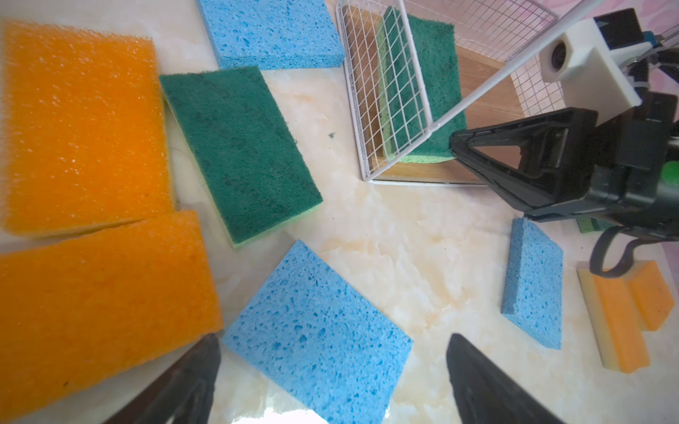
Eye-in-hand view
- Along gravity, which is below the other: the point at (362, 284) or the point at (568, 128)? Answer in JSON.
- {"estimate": "point at (362, 284)"}
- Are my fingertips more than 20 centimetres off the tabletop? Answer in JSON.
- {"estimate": false}
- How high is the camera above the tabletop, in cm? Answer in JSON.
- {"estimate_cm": 17.9}
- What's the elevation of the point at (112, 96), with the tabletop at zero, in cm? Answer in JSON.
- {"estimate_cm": 2.0}
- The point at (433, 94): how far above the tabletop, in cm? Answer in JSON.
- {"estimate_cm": 6.1}
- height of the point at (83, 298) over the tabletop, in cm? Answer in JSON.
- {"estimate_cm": 2.0}
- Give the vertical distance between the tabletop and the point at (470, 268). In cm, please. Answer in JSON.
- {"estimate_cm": 0.0}
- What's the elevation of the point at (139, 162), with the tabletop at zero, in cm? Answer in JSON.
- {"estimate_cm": 1.9}
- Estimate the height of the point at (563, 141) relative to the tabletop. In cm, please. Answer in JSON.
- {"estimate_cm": 10.8}
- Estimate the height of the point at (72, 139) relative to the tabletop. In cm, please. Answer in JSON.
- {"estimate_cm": 2.0}
